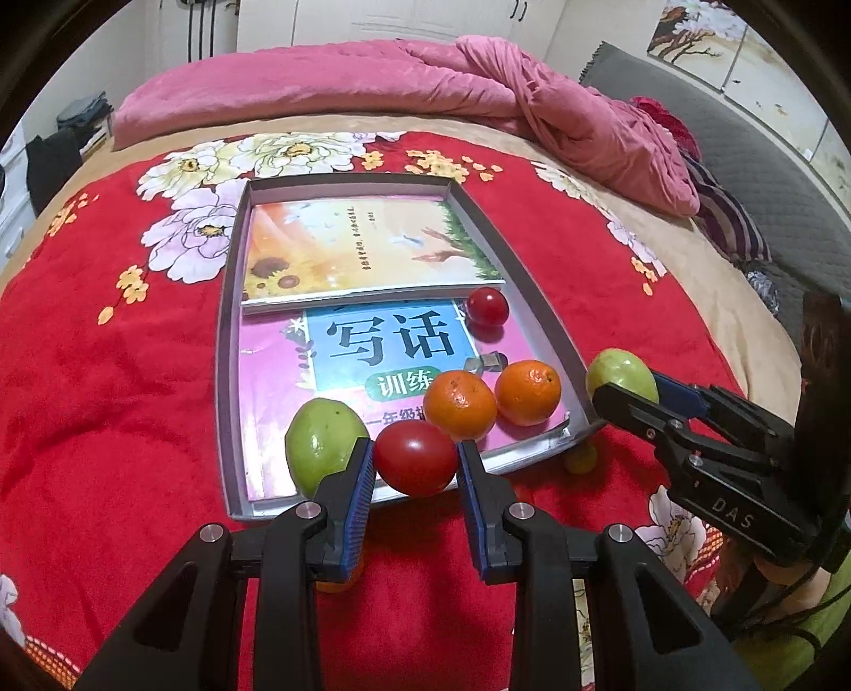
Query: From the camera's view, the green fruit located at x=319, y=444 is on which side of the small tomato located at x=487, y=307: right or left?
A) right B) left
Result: B) left
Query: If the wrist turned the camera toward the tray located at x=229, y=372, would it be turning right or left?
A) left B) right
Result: A) left
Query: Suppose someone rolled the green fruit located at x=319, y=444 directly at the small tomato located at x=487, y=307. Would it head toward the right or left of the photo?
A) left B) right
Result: B) right
